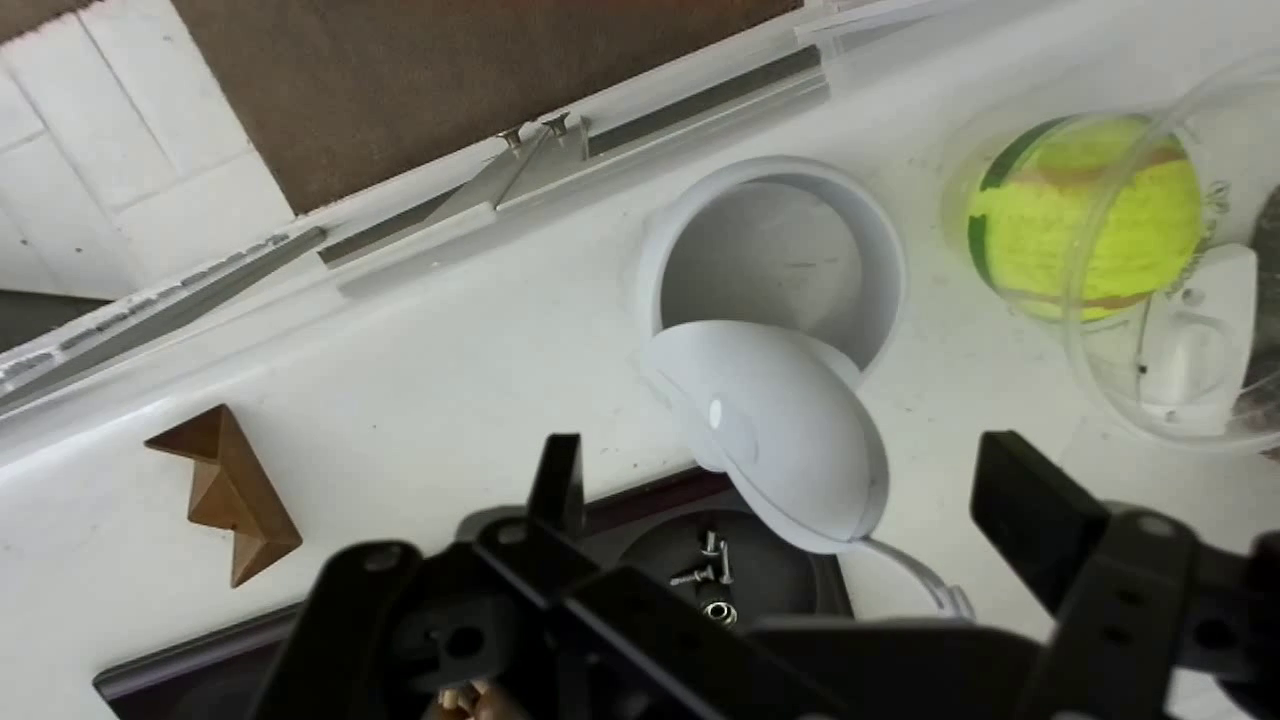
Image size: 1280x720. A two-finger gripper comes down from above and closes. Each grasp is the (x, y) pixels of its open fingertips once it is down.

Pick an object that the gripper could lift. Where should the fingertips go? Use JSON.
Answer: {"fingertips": [[708, 460], [886, 415]]}

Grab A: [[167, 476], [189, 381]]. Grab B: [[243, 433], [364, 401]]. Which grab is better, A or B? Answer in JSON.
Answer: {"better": "A", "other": "finger_hits_object"}

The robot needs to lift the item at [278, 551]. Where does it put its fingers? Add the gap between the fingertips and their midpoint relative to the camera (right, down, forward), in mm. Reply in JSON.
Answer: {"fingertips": [[182, 505], [291, 471]], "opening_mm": 43, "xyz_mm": [-152, 46, 275]}

